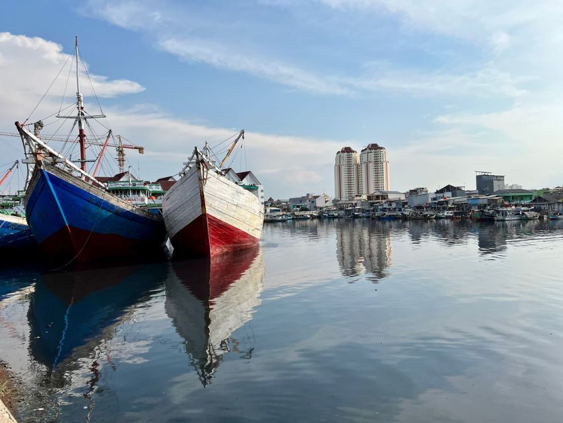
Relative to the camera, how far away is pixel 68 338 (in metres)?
10.5

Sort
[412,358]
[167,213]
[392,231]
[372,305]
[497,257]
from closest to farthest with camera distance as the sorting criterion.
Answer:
[412,358] < [372,305] < [497,257] < [167,213] < [392,231]

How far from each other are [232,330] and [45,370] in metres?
4.37

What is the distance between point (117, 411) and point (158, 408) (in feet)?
2.18

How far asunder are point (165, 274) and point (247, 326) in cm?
1096

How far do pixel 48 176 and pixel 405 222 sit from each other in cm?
6475

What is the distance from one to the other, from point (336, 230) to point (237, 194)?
1286 inches

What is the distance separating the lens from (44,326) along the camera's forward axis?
11.8 m

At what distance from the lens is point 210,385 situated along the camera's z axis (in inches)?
291

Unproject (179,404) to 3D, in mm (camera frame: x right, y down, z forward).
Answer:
(-1755, 3323, 6699)

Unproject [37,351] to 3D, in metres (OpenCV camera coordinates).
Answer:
(-6.01, 3.44, 9.57)

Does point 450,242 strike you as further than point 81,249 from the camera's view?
Yes

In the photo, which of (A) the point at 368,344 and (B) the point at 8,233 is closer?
(A) the point at 368,344

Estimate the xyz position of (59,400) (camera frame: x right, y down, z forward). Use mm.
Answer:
(-3939, 3359, 6891)

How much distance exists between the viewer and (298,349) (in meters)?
9.12

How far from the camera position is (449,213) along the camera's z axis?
79312 mm

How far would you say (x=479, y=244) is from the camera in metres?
31.3

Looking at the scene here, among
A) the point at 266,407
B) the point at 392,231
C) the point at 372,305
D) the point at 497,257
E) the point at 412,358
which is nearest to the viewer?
the point at 266,407

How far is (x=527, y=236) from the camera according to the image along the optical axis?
3747 cm

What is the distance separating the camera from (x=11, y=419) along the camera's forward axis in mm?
5203

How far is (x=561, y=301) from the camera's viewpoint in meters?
12.8

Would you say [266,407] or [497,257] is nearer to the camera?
[266,407]

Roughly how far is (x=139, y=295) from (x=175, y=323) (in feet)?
16.9
